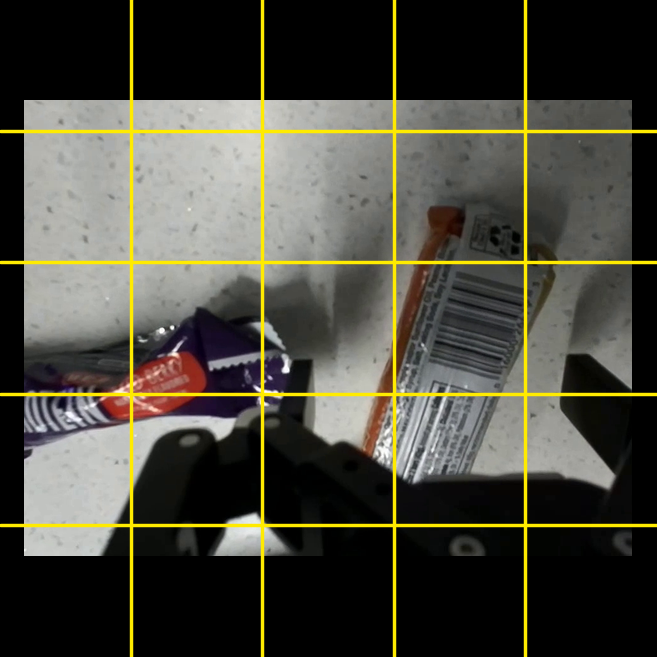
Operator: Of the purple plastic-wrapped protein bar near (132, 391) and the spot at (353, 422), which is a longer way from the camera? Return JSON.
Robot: {"result": "spot at (353, 422)"}
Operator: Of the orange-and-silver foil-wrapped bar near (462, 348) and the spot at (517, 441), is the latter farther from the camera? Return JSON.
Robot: {"result": true}
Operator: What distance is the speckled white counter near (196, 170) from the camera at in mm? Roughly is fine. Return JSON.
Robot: {"result_mm": 168}
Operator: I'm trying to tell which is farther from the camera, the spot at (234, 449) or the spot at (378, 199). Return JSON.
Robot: {"result": "spot at (378, 199)"}
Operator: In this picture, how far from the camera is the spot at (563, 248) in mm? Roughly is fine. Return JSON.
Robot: {"result_mm": 159}
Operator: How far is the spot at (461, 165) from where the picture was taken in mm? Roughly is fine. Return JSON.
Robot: {"result_mm": 155}
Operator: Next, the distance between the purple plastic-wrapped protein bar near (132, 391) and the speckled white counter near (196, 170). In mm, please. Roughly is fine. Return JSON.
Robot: {"result_mm": 81}
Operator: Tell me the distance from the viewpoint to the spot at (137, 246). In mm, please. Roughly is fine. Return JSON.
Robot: {"result_mm": 181}
